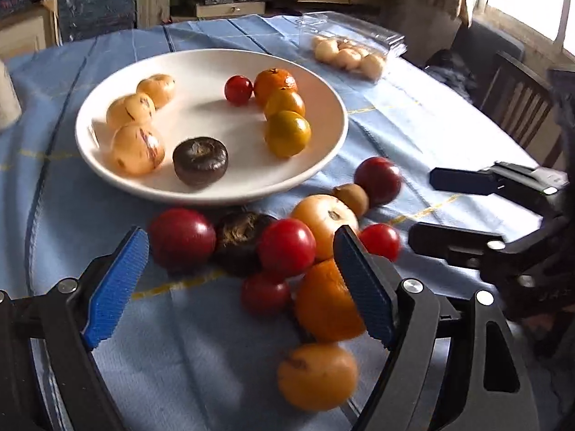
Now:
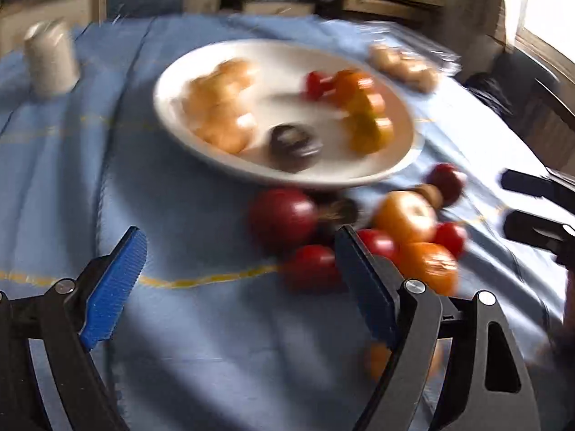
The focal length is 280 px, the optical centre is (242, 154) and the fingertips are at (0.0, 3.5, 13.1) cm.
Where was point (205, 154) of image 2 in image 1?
[114, 179]
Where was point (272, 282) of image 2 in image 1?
[176, 299]
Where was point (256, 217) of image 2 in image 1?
[154, 239]
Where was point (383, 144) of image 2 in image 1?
[302, 145]
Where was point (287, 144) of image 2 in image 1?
[188, 160]
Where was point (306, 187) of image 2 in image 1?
[211, 203]
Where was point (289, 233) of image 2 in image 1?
[185, 253]
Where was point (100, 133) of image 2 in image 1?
[35, 165]
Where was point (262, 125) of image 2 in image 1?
[172, 141]
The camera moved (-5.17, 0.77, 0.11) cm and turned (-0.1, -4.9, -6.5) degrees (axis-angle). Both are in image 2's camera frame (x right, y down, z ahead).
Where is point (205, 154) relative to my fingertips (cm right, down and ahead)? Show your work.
In image 1: (114, 179)
Lens distortion: too large to triangulate
Estimated depth ≈ 17.8 cm
Right of the camera = (x − centre x) × depth / focal length = (205 − 242) × 17.8 / 280 = -2.4 cm
Down from the camera = (y − centre y) × depth / focal length = (154 − 154) × 17.8 / 280 = 0.0 cm
Offset = (right, down, depth) − fingertips = (-2.4, 0.0, 17.8) − (0.0, 3.5, 13.1) = (-2.4, -3.5, 4.7) cm
Between the fingers? no
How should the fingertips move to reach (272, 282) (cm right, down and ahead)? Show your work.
In image 1: (176, 299)
Lens distortion: too large to triangulate
Estimated depth ≈ 14.8 cm
Right of the camera ≈ 1.7 cm
Down from the camera ≈ 7.3 cm
Offset = (right, down, depth) − fingertips = (1.7, 7.3, 14.8) − (0.0, 3.5, 13.1) = (1.7, 3.8, 1.7) cm
Between the fingers? no
